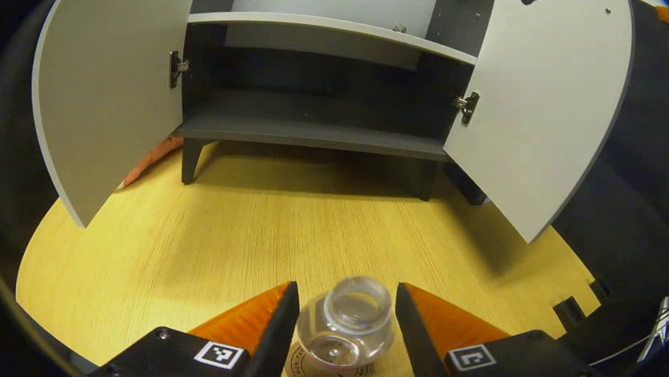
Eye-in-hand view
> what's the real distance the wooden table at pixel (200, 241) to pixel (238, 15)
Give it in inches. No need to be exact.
13 inches
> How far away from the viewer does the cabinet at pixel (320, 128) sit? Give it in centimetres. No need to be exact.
37 centimetres
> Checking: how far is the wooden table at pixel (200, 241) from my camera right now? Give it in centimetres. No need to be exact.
31 centimetres
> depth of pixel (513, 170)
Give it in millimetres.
243 millimetres
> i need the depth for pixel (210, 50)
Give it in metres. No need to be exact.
0.37 metres
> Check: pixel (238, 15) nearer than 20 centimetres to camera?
no
